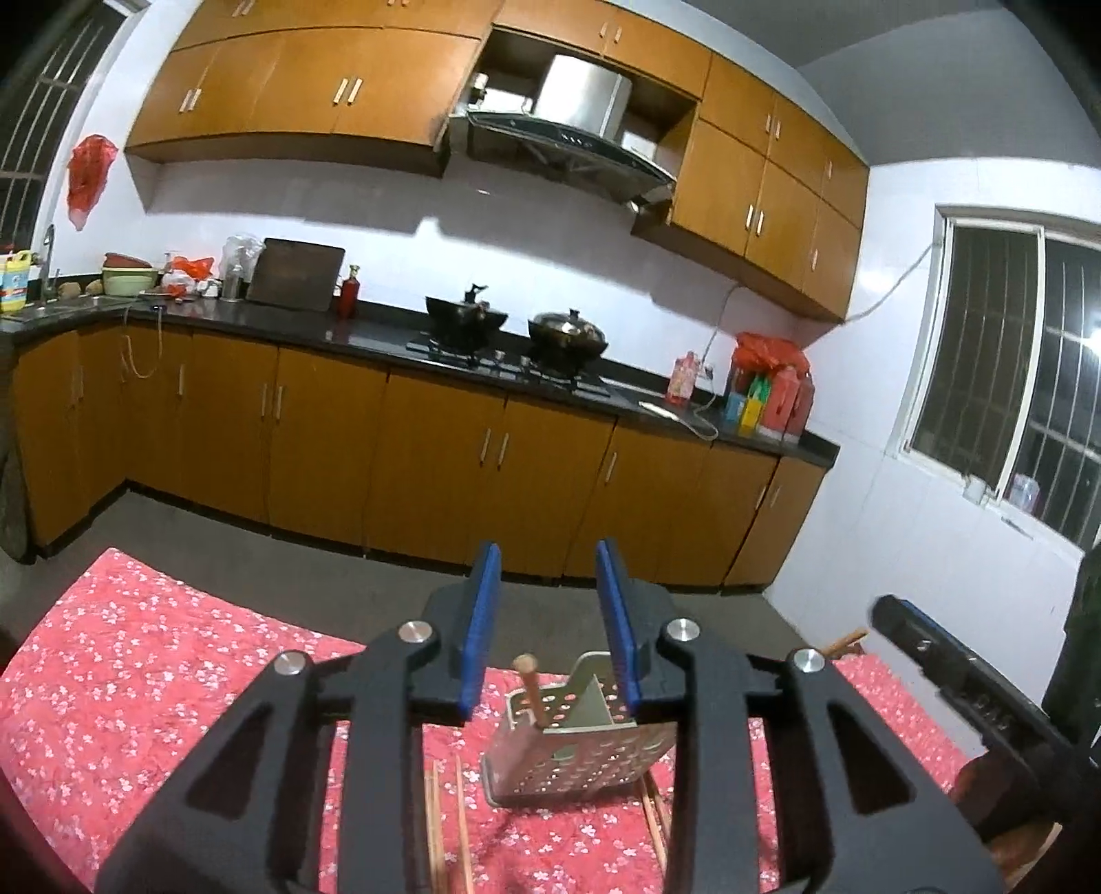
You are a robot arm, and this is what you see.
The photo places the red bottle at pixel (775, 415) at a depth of 176.4 cm.
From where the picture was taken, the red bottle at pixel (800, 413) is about 182.2 cm away.
